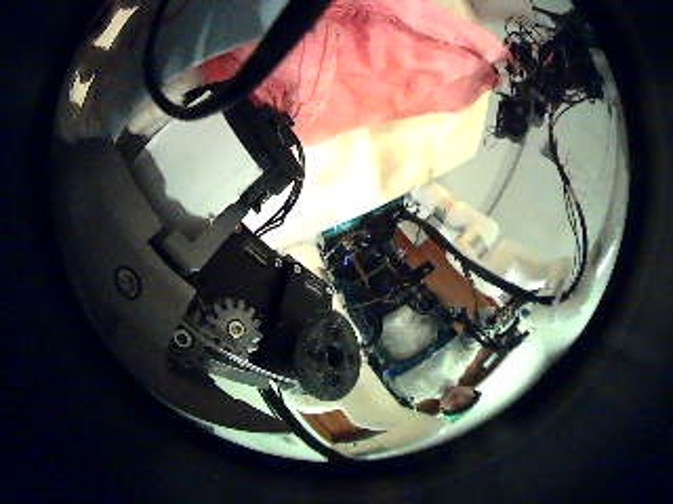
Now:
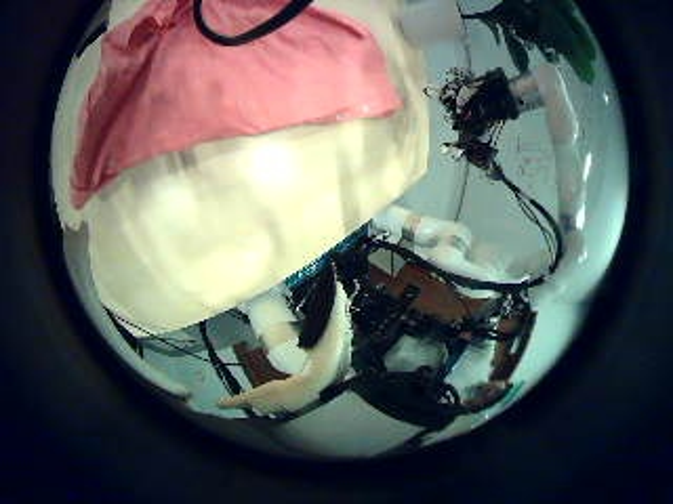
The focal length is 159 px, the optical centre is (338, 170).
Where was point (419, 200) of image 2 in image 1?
[459, 185]
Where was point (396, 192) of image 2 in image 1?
[440, 170]
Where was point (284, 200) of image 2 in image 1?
[337, 165]
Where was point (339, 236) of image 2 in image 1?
[378, 202]
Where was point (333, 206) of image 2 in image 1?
[378, 175]
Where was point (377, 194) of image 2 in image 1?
[421, 169]
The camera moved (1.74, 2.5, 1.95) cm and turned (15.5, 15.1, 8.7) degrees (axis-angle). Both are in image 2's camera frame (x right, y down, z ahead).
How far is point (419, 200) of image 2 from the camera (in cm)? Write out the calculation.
Same point in image 1: (459, 185)
Lens distortion: too large to triangulate
Estimated depth ≈ 129.0 cm
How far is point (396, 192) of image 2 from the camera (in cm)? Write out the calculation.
Same point in image 1: (440, 170)
Lens distortion: too large to triangulate
Estimated depth ≈ 53.0 cm
